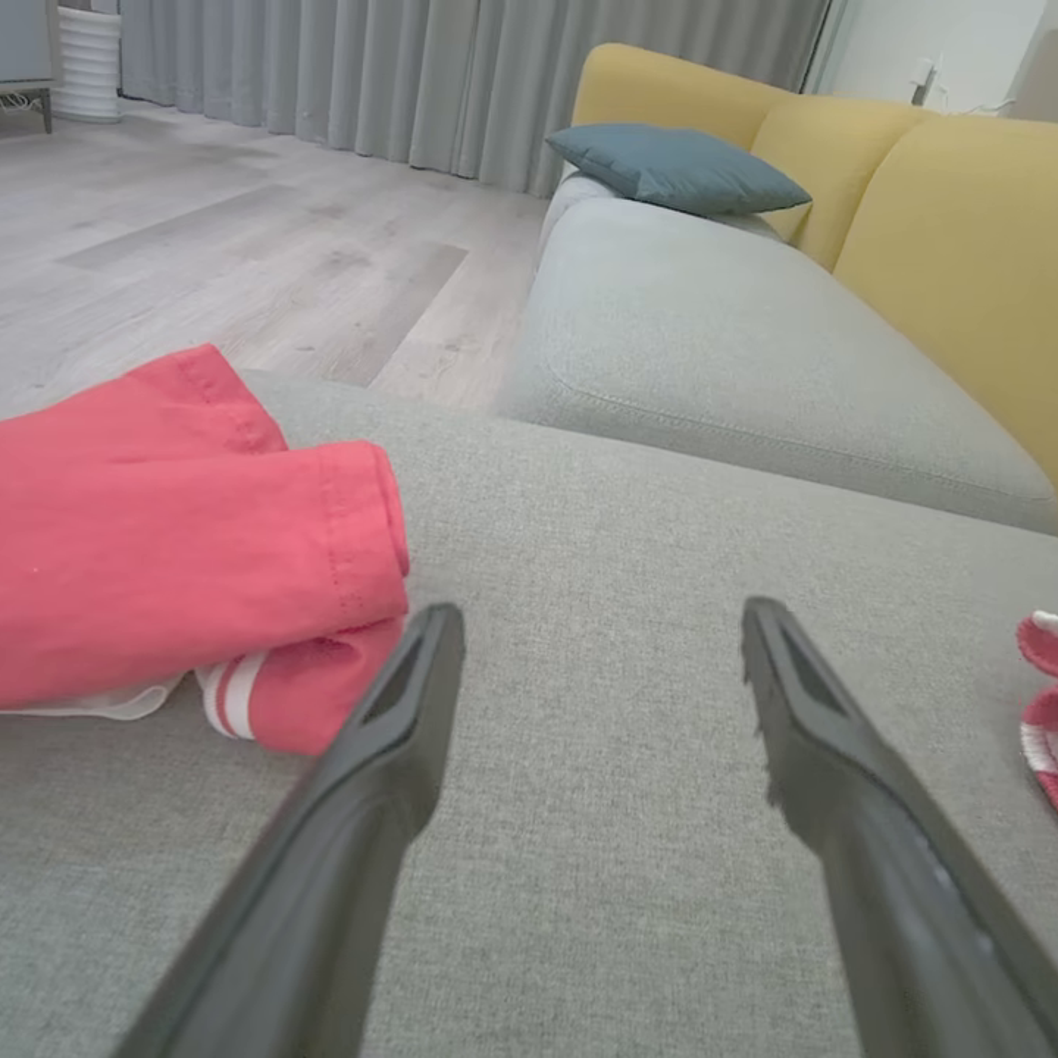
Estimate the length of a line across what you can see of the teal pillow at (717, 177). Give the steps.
Real size ≈ 64.7 cm
Endpoints: (549, 137), (809, 200)
Size in the image = sqrt((809 - 549)^2 + (200 - 137)^2) = 268 px
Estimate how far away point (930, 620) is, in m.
0.342
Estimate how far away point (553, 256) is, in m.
1.090
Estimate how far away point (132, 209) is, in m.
1.842
